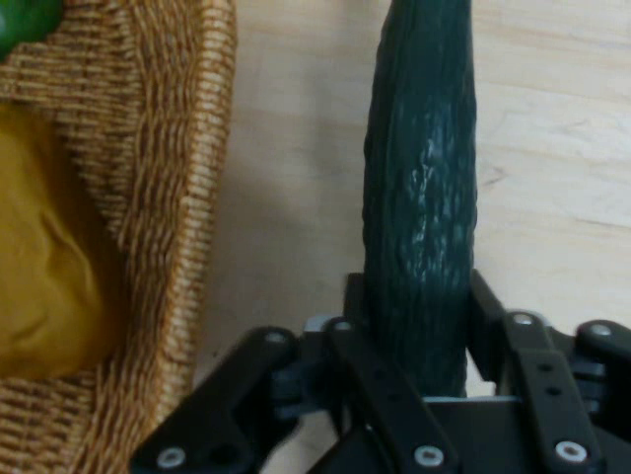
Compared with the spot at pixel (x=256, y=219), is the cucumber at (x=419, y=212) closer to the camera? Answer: Yep
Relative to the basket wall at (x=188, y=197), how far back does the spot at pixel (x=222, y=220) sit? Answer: 7.7 centimetres
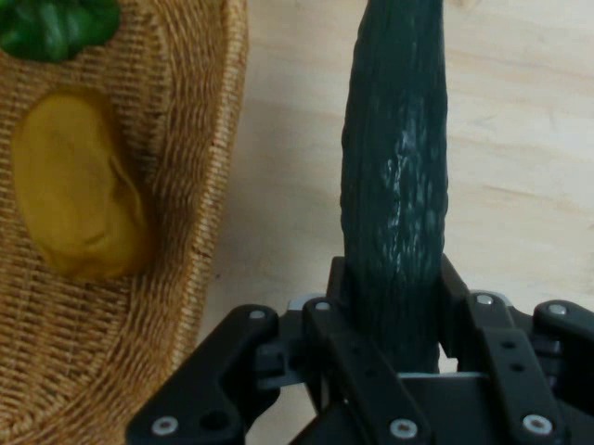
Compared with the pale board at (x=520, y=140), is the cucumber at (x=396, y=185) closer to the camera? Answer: Yep
